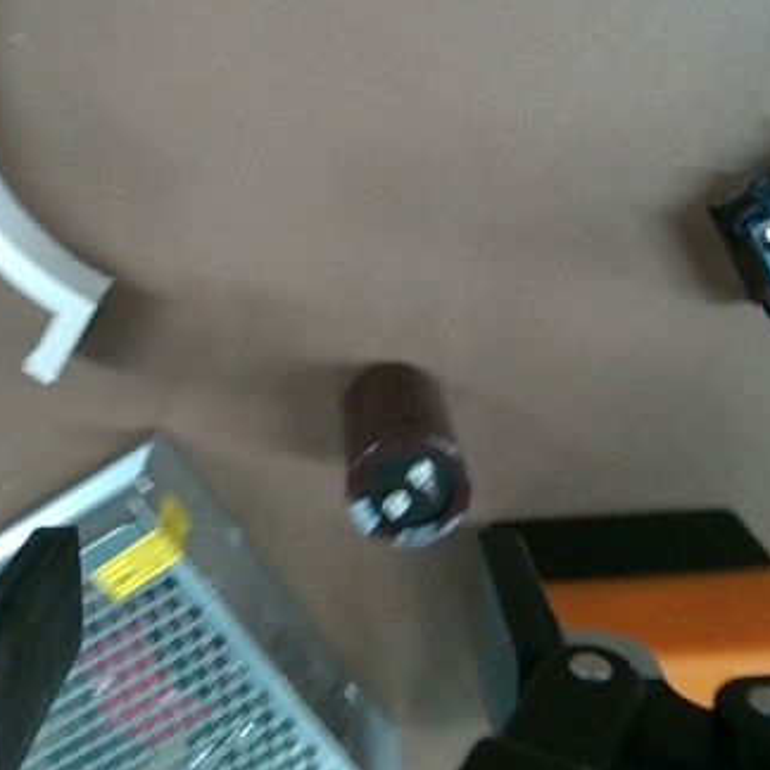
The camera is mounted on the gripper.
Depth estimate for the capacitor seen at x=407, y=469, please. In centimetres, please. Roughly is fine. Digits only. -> 21
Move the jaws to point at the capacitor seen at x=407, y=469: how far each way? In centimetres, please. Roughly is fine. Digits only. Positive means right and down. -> 3, -1
